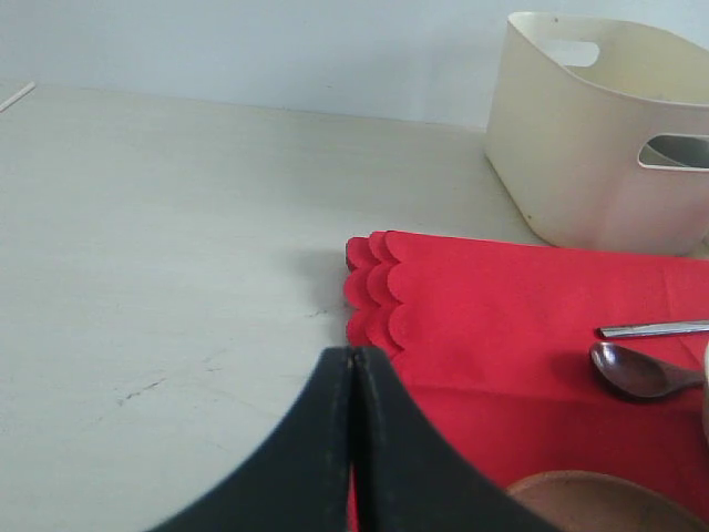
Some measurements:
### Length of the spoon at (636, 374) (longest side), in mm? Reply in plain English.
A ruler laid along the spoon at (636, 374) would read about 59 millimeters.

